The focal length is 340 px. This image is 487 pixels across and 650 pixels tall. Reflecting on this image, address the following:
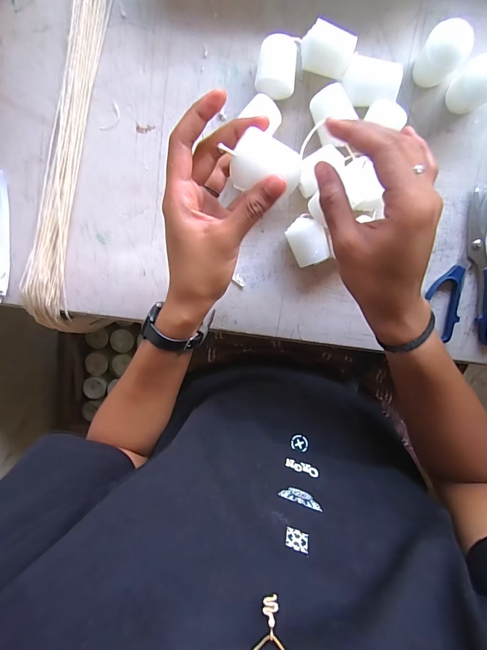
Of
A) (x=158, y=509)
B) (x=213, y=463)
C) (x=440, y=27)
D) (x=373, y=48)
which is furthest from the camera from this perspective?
(x=373, y=48)

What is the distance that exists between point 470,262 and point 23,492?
47.7cm

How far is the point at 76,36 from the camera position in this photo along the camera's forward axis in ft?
1.142

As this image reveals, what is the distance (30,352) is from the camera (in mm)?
826

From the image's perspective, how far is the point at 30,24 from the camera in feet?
1.167

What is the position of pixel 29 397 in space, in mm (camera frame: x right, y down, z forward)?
(-526, 178, 837)

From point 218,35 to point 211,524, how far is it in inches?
17.45

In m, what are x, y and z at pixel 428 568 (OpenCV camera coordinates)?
(0.107, 0.141, 0.198)

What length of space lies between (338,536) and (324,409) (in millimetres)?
174

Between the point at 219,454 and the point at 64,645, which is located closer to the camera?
the point at 64,645

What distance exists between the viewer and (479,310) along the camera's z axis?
1.224ft

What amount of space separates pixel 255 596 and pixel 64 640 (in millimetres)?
87

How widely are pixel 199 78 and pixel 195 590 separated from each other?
43.5 cm

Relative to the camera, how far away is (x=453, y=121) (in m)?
0.354

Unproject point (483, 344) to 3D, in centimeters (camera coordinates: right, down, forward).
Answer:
(26.8, 2.2, 38.0)

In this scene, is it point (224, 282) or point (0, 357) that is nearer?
point (224, 282)

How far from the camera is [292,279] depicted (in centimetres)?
38.4

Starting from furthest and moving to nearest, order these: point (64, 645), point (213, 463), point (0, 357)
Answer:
point (0, 357)
point (213, 463)
point (64, 645)

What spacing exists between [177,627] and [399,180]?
267 mm

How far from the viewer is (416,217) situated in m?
0.210

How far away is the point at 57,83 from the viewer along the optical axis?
14.26 inches

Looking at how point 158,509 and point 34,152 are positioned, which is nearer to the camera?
point 158,509

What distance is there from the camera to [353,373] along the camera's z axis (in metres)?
0.451
